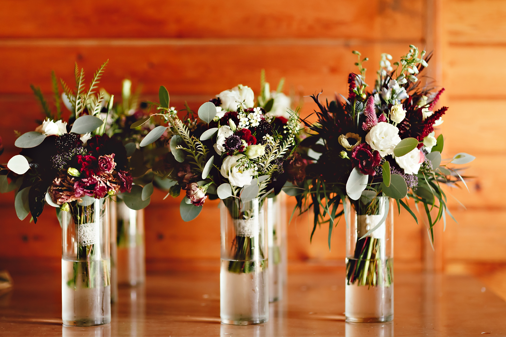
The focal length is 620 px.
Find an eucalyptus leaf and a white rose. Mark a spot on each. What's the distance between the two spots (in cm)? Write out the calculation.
Eucalyptus leaf: pixel (22, 203), depth ≈ 125.3 cm
White rose: pixel (383, 138), depth ≈ 116.7 cm
Gap across the image ≈ 72.0 cm
Depth gap = 125.3 − 116.7 = 8.6 cm
Straight-line distance = √(gap across the image² + depth gap²) = √(72.0² + 8.6²) = 72.5 cm
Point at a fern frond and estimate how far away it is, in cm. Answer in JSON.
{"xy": [56, 95], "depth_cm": 135.2}
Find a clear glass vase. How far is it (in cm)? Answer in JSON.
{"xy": [85, 264], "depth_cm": 124.5}
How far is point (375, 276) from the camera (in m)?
1.262
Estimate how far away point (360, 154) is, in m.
1.189
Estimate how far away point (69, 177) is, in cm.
119.7
